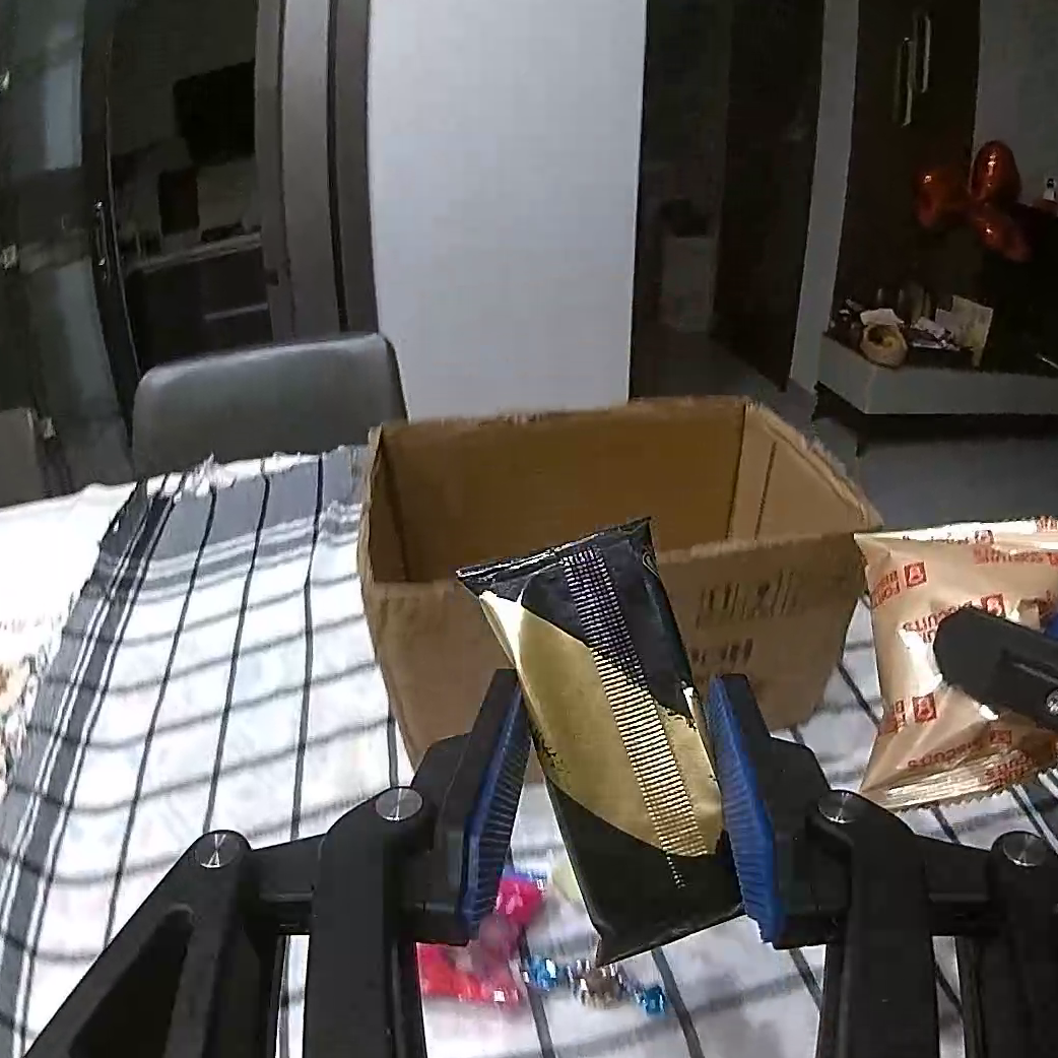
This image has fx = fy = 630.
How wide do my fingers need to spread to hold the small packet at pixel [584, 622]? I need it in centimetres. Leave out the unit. 3.1
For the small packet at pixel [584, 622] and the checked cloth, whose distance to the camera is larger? checked cloth
